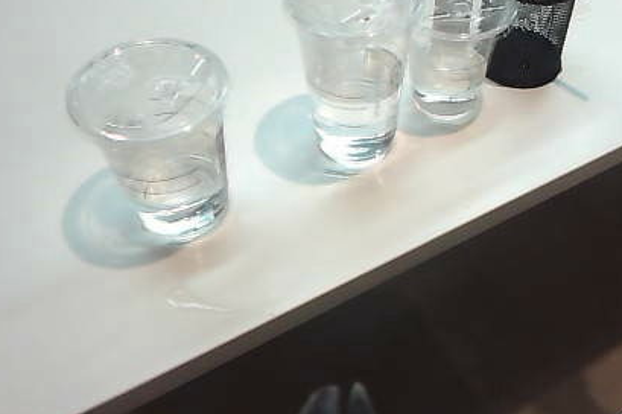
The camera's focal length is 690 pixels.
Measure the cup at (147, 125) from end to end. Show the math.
Actual size ≈ 13.6 cm
Endpoints: (147, 40), (147, 230)
Size in the image = 230 - 40 = 190 px
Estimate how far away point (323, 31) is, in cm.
44.7
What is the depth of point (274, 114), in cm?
59.6
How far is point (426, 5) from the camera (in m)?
0.53
